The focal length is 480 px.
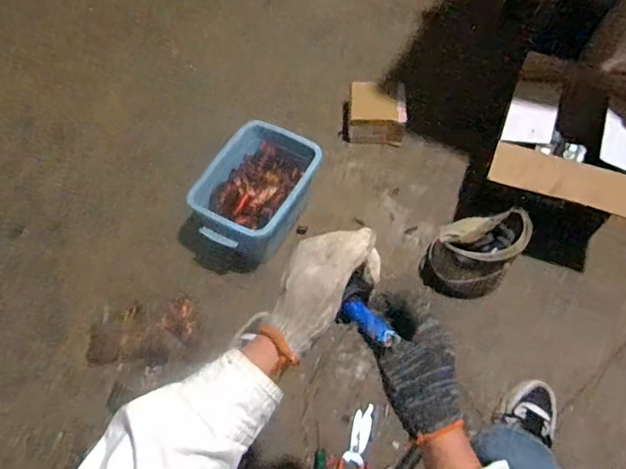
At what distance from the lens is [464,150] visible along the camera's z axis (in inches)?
46.64

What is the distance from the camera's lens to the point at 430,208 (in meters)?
1.13

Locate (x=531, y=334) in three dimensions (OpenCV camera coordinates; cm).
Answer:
(45.9, 21.2, 101.0)

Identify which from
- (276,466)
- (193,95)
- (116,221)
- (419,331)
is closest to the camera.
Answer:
(419,331)

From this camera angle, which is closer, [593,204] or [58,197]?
[593,204]

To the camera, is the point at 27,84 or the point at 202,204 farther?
the point at 27,84

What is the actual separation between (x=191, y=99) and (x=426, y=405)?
1.20 metres

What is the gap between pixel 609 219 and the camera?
1044mm

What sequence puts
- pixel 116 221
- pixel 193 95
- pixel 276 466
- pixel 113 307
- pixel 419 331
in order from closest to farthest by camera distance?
pixel 419 331 < pixel 276 466 < pixel 113 307 < pixel 116 221 < pixel 193 95

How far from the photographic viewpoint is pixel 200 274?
1.01m

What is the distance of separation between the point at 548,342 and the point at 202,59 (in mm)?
1194

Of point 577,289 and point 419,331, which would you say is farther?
point 577,289

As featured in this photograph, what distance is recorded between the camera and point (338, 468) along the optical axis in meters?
0.85

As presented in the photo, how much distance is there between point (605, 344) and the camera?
3.175ft

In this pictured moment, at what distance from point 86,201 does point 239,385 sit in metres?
0.94

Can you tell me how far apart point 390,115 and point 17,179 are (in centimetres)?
95.1

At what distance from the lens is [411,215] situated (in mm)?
1128

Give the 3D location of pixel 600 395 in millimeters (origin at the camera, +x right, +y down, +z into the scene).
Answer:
(554, 313, 924)

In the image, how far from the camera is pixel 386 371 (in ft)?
1.30

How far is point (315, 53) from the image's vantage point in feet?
4.69

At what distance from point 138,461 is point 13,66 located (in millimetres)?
1503

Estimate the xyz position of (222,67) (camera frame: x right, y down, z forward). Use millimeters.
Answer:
(-263, -480, 1431)

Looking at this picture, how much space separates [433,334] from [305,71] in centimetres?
113.1
